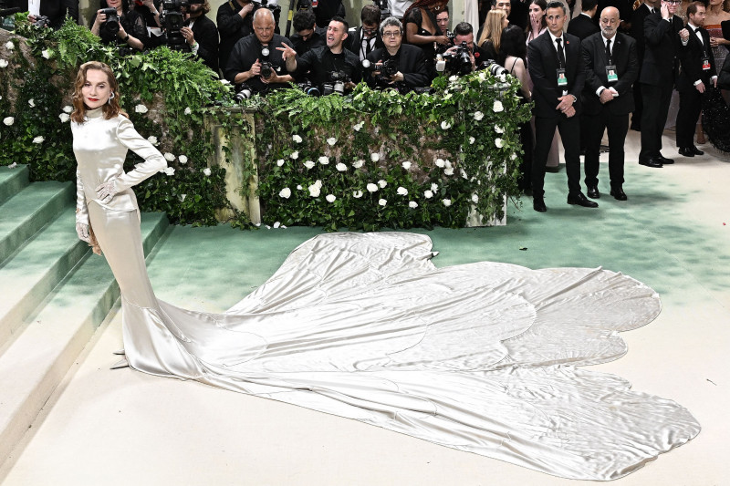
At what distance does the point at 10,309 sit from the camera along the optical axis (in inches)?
219

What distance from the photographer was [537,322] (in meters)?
6.01

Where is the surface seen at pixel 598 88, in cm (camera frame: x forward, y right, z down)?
(916, 238, -158)

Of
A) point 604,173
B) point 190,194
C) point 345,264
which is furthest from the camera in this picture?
point 604,173

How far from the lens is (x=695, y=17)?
1098 centimetres

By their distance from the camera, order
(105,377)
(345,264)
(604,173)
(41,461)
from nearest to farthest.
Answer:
(41,461) → (105,377) → (345,264) → (604,173)

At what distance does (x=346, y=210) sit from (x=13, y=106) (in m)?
3.14

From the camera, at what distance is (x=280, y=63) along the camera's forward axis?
895 cm

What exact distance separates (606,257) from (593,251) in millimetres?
194

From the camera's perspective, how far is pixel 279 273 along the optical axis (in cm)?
691

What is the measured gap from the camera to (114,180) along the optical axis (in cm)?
508

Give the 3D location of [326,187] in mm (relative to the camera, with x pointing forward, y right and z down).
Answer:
(8234, -356, -511)

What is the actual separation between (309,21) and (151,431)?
5798 millimetres

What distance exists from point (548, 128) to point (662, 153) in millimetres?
3141

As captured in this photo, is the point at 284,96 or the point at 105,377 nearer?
the point at 105,377

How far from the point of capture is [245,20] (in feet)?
32.5

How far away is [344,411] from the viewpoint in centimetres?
489

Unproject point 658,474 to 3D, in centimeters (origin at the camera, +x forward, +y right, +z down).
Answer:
(431, 141, 111)

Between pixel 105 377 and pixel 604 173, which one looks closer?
pixel 105 377

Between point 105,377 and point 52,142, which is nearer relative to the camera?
point 105,377

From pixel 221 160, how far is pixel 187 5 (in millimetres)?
1994

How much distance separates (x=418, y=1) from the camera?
10.2 m

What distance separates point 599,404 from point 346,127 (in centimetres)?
406
